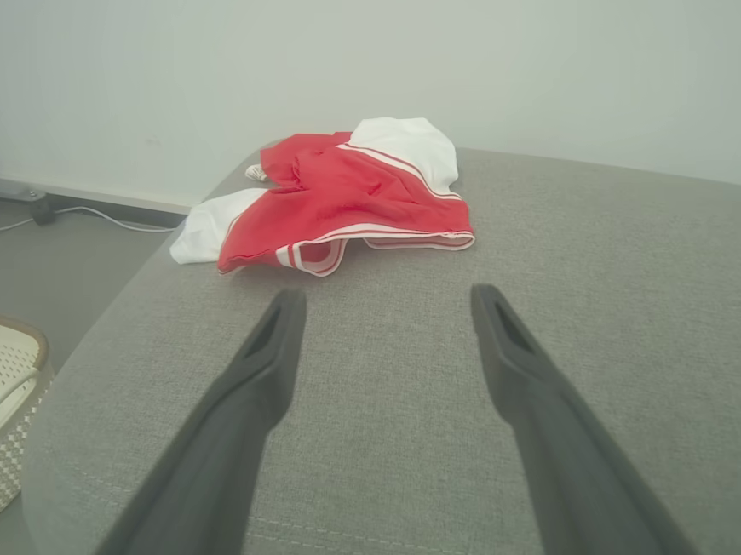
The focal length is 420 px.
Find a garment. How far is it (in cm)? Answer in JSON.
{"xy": [346, 197], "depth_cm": 32.6}
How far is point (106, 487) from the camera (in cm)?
22.6
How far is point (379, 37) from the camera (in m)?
0.671
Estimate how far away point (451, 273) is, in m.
0.335
